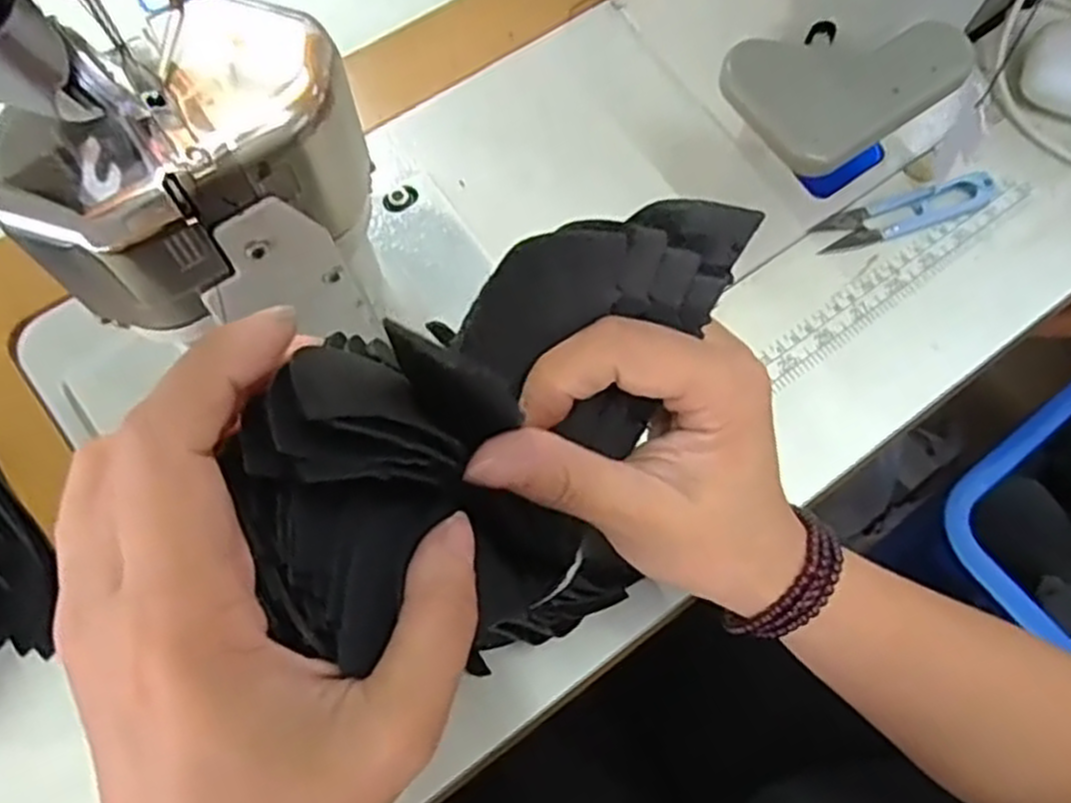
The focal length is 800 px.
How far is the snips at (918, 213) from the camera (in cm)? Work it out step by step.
Edge pixels: (811, 233), (994, 179)
Actual size ≈ 10.3 cm
Apparent size = √((994 − 811)² + (233 − 179)²) = 191 px
Depth = focal length × actual size / apparent size = 800 × 10.3 / 191 = 43.1 cm
